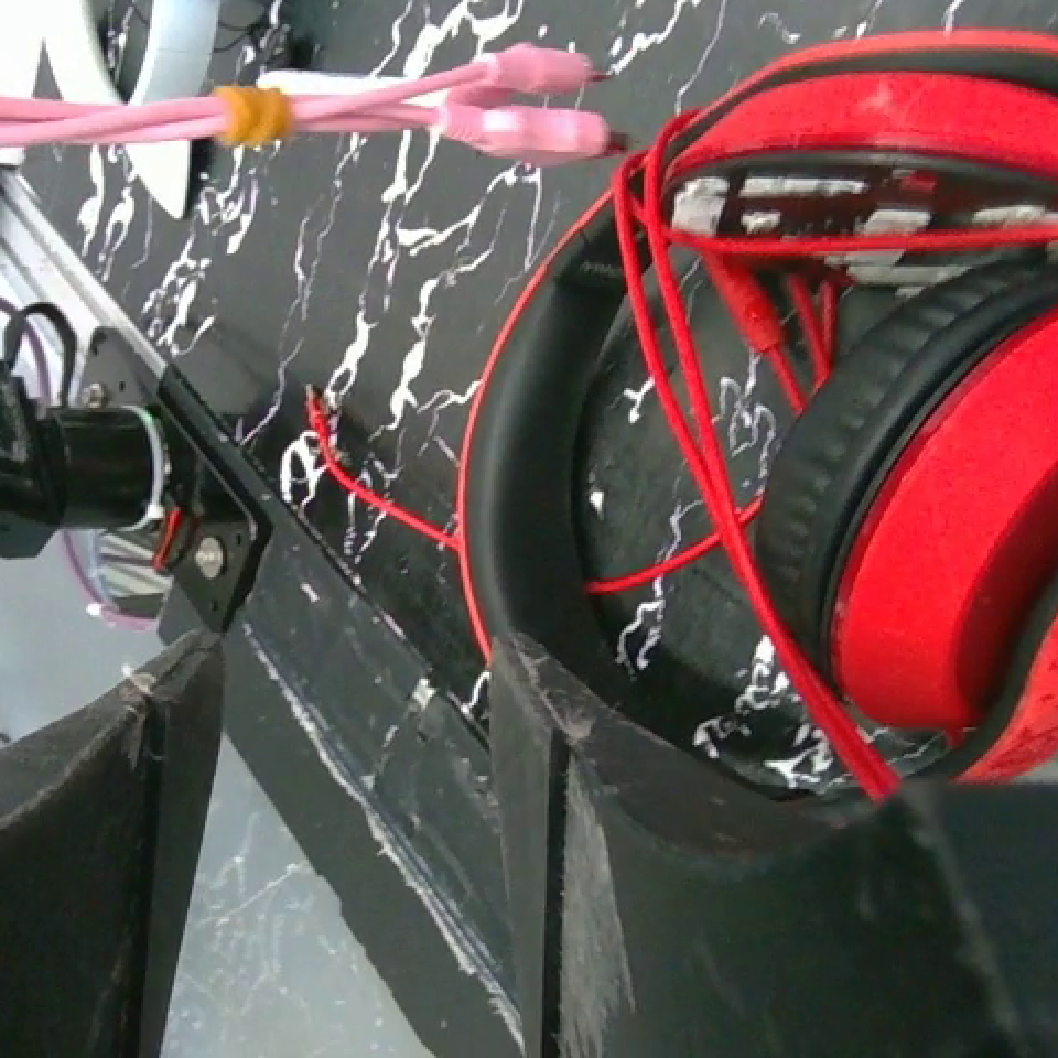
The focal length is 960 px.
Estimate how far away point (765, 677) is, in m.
0.260
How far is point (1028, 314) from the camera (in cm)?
15.3
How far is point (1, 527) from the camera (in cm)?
42.2
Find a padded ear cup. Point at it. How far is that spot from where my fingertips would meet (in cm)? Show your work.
Where the fingertips would meet: at (349, 652), depth ≈ 14.9 cm
Padded ear cup: at (902, 369), depth ≈ 15.7 cm
Ahead = object depth - fingertip depth = 15.7 - 14.9 = 0.8 cm
Right of the fingertips ≈ 9.1 cm
Down from the fingertips ≈ -4.6 cm
Distance = √(ahead² + right² + down²) = √(0.8² + 9.1² + (-4.6)²) = 10.2 cm
